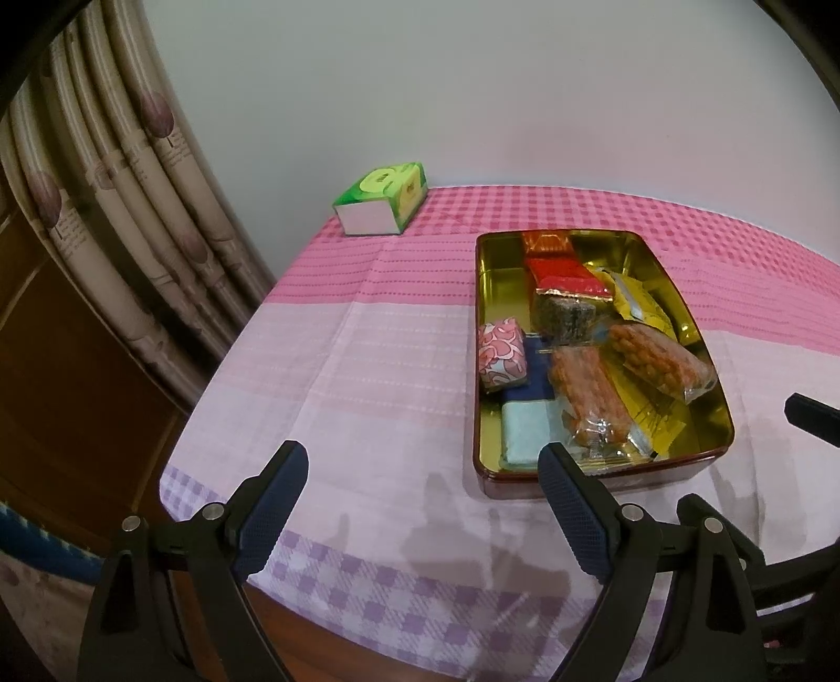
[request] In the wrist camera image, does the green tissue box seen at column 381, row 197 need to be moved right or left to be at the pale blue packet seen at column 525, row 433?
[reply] right
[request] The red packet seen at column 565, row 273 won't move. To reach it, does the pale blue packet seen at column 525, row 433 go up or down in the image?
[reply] up
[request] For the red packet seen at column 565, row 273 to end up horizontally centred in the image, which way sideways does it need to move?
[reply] left
